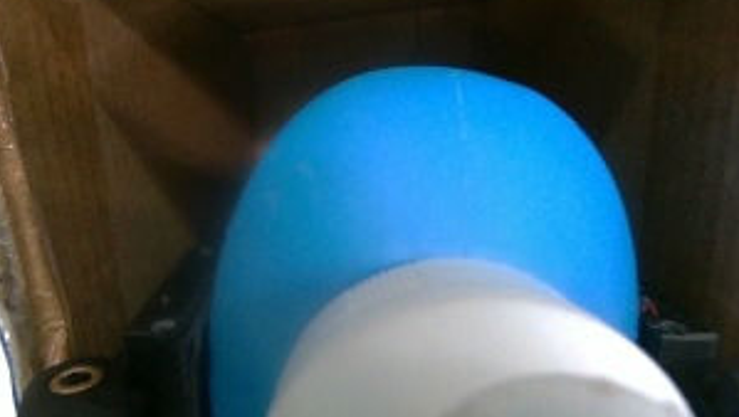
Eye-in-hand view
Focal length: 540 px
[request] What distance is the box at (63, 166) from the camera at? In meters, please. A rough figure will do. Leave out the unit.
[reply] 0.07
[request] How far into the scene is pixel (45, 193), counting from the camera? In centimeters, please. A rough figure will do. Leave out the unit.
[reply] 7
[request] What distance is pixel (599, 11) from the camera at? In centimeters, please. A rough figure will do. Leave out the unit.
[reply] 10
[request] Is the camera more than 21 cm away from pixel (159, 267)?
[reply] nope
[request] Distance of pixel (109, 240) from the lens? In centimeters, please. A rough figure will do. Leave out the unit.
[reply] 8
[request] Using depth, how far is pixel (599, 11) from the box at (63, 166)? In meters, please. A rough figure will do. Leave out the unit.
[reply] 0.10
